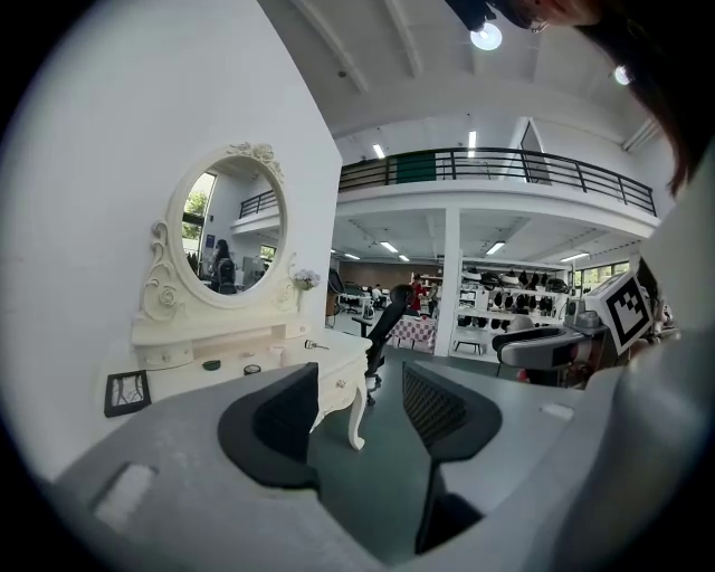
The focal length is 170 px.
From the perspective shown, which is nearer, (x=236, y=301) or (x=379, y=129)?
(x=236, y=301)

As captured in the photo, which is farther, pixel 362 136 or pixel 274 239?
pixel 362 136

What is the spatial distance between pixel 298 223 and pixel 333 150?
721mm

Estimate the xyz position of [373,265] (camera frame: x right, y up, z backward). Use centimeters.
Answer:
(47.0, 56.7, -575.1)

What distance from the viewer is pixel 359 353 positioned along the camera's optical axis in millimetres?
670

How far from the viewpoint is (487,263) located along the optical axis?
2.339 meters

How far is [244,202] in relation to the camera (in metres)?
0.609

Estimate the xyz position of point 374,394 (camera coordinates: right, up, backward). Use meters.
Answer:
(0.138, -1.063, -1.399)

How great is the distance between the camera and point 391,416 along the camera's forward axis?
110.0 cm

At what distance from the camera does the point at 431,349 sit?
2453 millimetres

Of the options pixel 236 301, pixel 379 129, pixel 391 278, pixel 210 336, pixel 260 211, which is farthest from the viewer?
pixel 391 278

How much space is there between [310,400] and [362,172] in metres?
4.086

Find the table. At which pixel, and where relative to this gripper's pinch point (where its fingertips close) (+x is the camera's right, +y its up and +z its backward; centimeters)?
(335,355), offset (-10.1, -23.2, -50.1)

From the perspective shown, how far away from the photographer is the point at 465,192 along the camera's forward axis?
215.8 centimetres

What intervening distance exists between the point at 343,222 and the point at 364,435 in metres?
3.894

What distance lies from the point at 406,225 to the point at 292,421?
395.5 cm

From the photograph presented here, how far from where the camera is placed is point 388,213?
3.052 meters

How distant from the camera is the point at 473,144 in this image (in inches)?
123.42
